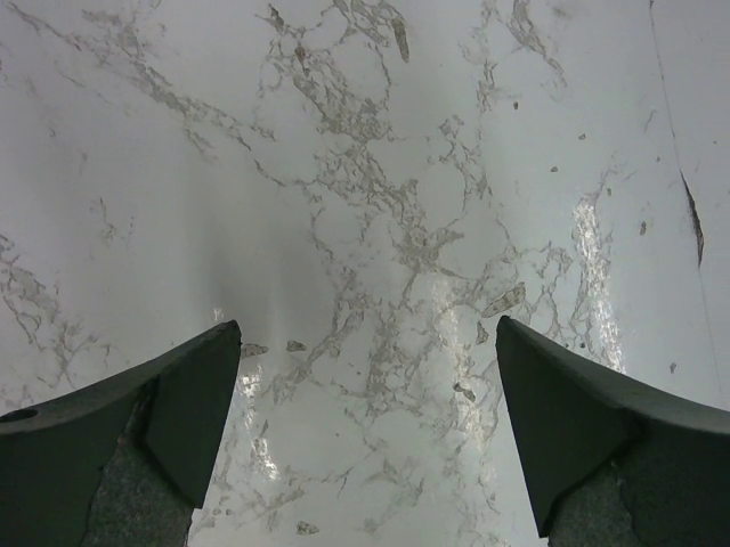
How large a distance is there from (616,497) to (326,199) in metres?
0.164

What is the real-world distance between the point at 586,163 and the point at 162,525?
23.3 cm

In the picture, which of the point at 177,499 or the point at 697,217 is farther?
the point at 697,217

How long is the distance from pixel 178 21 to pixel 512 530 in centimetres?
29.6

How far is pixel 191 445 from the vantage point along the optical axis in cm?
10.8

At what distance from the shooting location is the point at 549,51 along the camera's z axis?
22.1cm

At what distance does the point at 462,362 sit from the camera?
0.223m

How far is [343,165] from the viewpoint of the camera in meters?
0.209

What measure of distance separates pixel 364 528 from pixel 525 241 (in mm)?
164

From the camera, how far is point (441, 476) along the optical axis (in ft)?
0.739

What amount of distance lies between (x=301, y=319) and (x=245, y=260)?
0.037 m

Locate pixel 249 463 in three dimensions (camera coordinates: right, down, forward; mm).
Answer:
(-58, 89, 210)

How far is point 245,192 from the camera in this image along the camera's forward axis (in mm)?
203

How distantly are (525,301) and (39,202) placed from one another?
22.8 centimetres

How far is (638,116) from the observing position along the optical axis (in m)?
0.231

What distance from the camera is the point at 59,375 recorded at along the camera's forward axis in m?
0.194

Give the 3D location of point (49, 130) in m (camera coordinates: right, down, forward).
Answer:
(-0.137, -0.062, 0.189)

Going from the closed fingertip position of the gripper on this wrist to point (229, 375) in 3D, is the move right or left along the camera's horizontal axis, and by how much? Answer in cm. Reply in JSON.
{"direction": "left", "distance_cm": 4.2}

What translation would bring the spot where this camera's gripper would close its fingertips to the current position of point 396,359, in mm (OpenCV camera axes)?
(14, 22, 69)

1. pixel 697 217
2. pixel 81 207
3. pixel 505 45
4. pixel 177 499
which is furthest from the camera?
pixel 697 217

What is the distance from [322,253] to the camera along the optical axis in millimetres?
210

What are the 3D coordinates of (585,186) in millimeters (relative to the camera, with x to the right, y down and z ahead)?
(110, -46, 229)

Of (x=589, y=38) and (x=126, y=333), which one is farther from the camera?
(x=589, y=38)

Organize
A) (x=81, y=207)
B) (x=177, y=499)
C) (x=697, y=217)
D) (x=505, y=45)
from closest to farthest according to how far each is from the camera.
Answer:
(x=177, y=499) < (x=81, y=207) < (x=505, y=45) < (x=697, y=217)

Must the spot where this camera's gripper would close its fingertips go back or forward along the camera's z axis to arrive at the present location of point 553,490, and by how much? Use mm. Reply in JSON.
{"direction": "back", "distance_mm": 47}

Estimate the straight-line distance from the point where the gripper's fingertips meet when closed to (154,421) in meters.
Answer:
0.074

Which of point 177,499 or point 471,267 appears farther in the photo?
point 471,267
